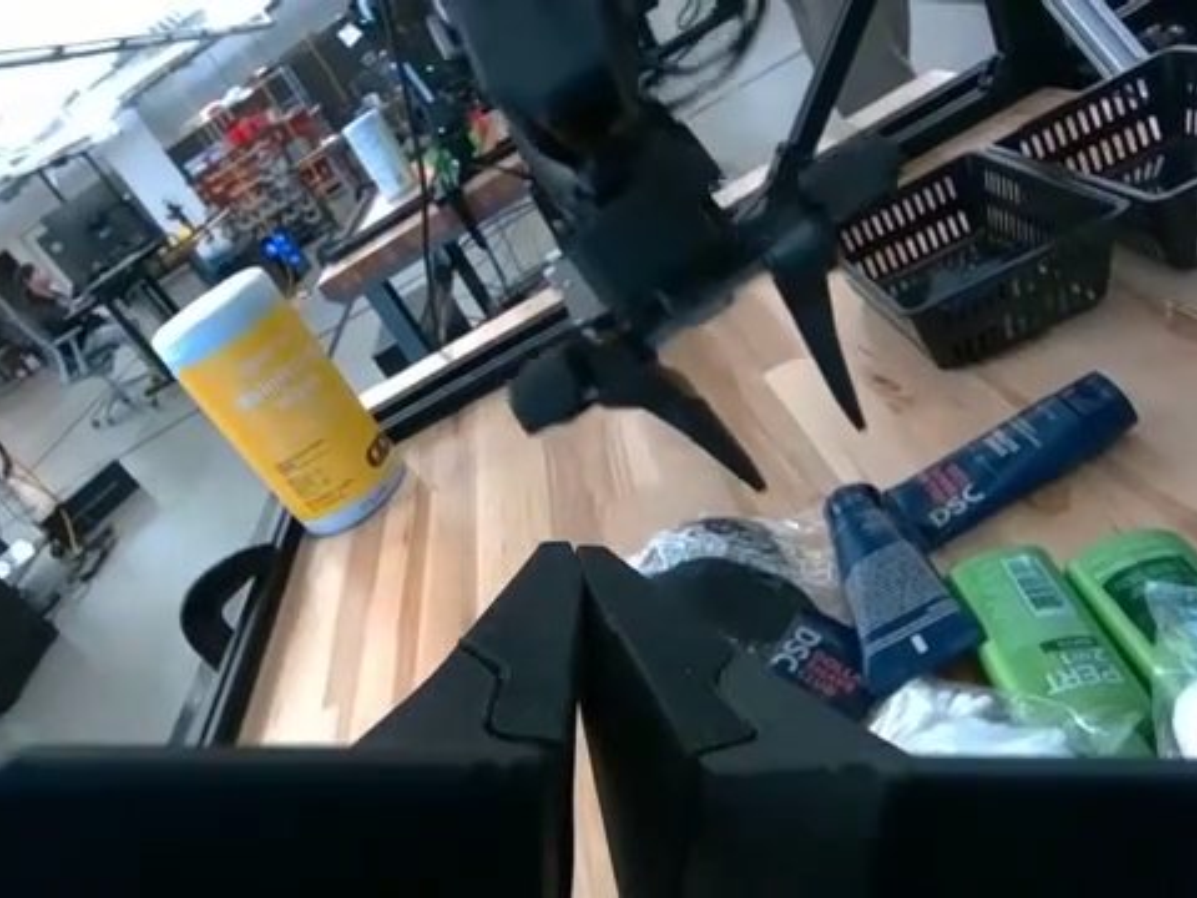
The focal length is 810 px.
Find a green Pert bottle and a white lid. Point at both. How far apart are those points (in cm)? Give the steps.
Green Pert bottle: at (1051, 657), depth ≈ 26.5 cm
White lid: at (240, 300), depth ≈ 63.6 cm
Offset across the image ≈ 43.2 cm
Depth offset = 63.6 - 26.5 = 37.1 cm
Straight-line distance = √(offset across the image² + depth offset²) = √(43.2² + 37.1²) = 56.9 cm
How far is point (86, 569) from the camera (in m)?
4.08
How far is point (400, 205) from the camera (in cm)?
199.3
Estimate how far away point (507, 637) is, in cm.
7.6
